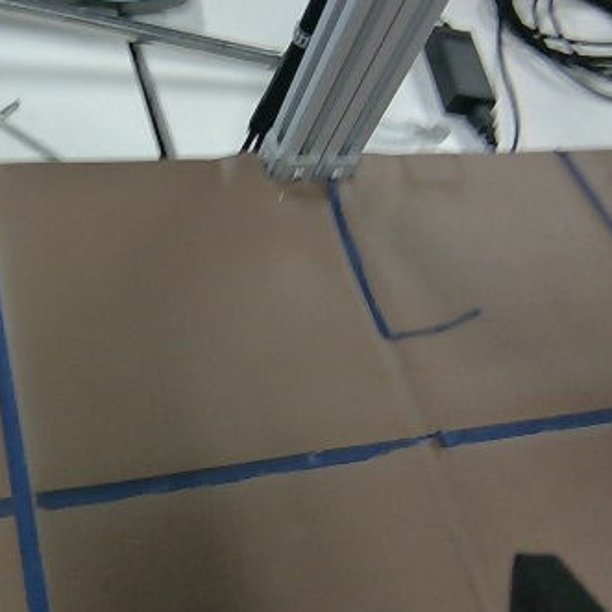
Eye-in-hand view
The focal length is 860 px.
Query: Advance the TCP 570mm along its approach direction: would it remain short of the aluminium post @ [370, 0]? Write 1 for yes and 0 for no.
Result: 0
Query: What planar nudge makes the fingers point straight at the aluminium post @ [370, 0]? Tell me briefly.
Result: The offset is 86mm right and 168mm up.
